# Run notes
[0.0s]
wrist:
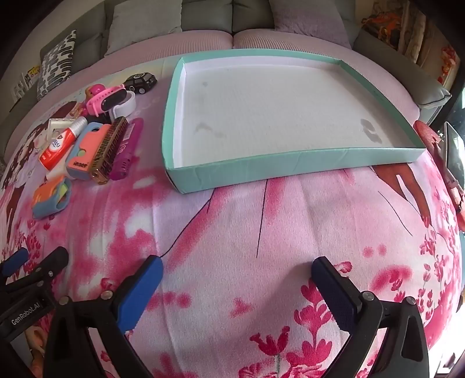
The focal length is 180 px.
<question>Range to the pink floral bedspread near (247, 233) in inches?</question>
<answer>Roughly 4 in.</answer>
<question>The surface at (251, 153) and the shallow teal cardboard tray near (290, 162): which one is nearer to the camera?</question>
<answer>I'd say the shallow teal cardboard tray near (290, 162).</answer>
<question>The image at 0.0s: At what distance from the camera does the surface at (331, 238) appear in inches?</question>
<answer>Close to 4 in.</answer>
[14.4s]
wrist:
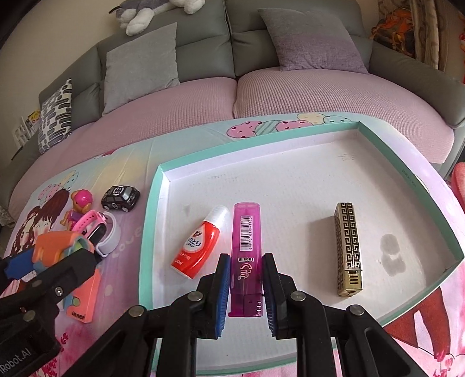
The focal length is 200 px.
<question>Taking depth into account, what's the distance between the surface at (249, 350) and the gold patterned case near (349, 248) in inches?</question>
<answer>roughly 4 in</answer>
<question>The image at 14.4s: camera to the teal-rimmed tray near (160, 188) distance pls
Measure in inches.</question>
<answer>Around 9 in.</answer>
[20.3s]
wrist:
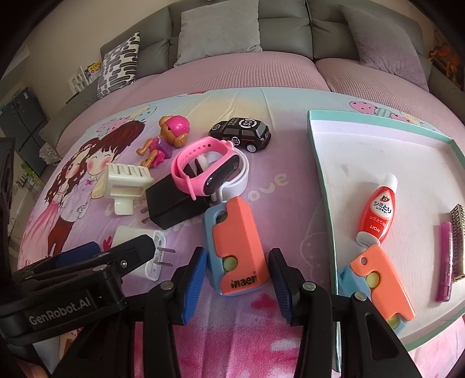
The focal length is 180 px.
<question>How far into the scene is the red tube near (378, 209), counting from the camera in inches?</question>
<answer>Around 4 in.</answer>
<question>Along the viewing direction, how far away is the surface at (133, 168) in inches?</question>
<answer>It's about 6 in away.</answer>
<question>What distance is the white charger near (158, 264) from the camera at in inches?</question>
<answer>Roughly 5 in.</answer>
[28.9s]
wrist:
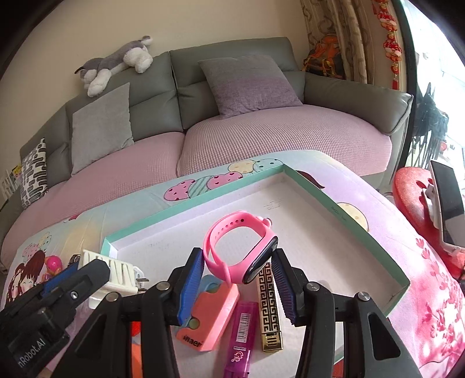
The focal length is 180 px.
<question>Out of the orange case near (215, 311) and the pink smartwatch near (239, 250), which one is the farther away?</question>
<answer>I'd go with the pink smartwatch.</answer>
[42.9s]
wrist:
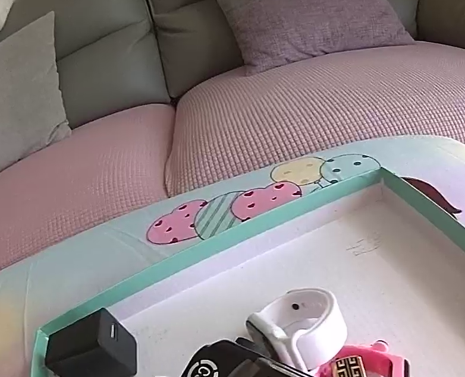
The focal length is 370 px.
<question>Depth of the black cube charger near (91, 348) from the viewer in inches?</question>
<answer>The black cube charger near (91, 348) sits about 7 in away.</answer>
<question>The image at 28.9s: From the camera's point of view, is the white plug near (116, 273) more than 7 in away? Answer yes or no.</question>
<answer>no</answer>
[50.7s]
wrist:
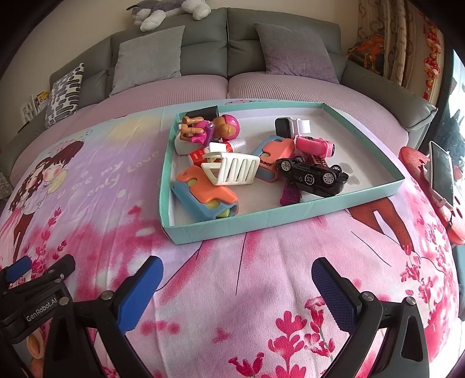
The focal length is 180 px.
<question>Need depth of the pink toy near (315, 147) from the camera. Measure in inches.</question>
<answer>Around 7 in.</answer>
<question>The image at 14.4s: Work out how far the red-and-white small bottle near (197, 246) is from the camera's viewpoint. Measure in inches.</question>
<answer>Close to 6 in.</answer>
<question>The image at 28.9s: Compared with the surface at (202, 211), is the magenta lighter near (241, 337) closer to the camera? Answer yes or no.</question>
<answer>yes</answer>
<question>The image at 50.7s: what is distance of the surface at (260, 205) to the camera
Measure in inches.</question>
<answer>Looks like 7 in.</answer>
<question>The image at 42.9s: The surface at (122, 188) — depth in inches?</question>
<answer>I'd estimate 19 in.</answer>
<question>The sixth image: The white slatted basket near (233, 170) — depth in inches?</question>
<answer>That's 6 in.</answer>
